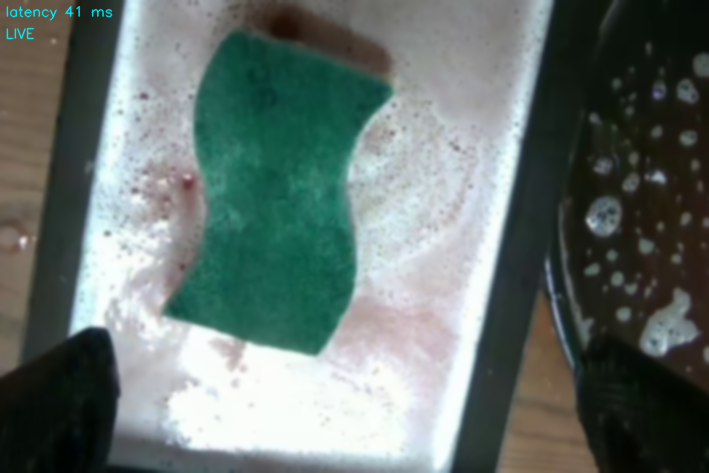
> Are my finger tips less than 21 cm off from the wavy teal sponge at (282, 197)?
Yep.
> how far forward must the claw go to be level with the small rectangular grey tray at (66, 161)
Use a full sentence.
The forward distance from the fingertips along the gripper's pointing direction to the small rectangular grey tray at (66, 161) is 13.2 cm.
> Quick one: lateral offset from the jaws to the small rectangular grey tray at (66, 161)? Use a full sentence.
Compared with the fingertips, the small rectangular grey tray at (66, 161) sits off to the side by 11.2 cm to the left.
